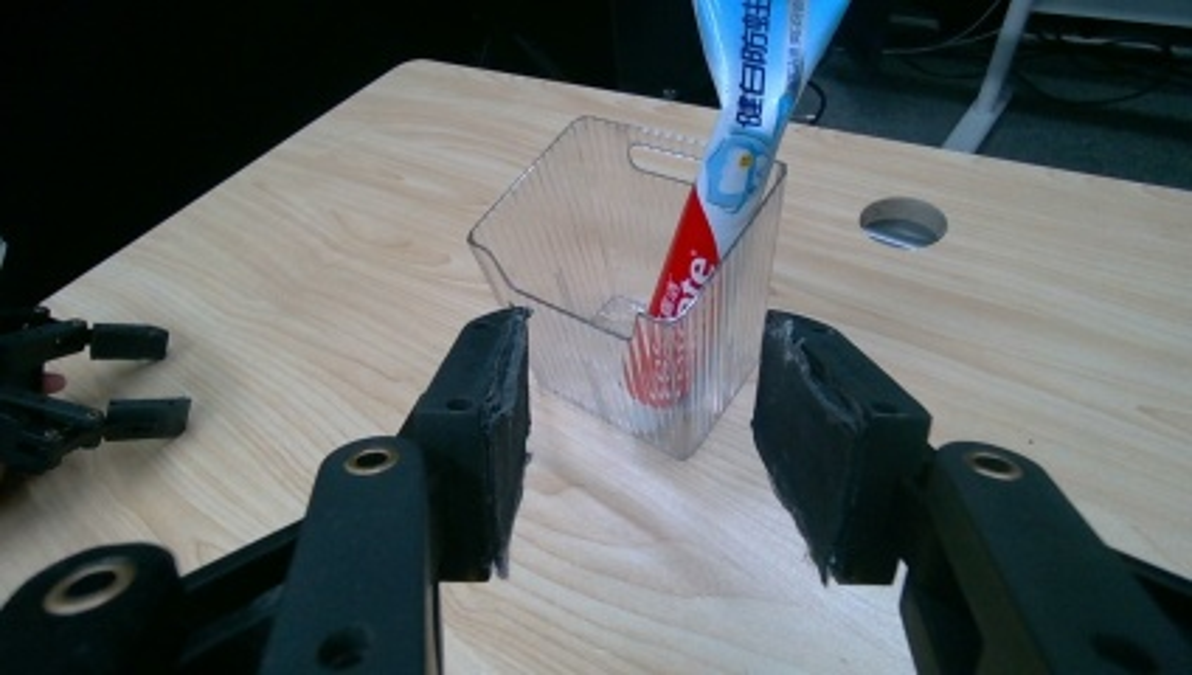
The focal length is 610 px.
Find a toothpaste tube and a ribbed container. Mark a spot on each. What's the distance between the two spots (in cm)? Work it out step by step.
Toothpaste tube: pixel (763, 35), depth ≈ 20.5 cm
Ribbed container: pixel (569, 240), depth ≈ 32.1 cm
Difference in the image plane ≈ 8.7 cm
Depth difference = 32.1 - 20.5 = 11.6 cm
Total distance = √(difference in the image plane² + depth difference²) = √(8.7² + 11.6²) = 14.5 cm
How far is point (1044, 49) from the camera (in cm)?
160.4
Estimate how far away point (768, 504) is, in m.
0.273
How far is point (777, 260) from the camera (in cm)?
37.2
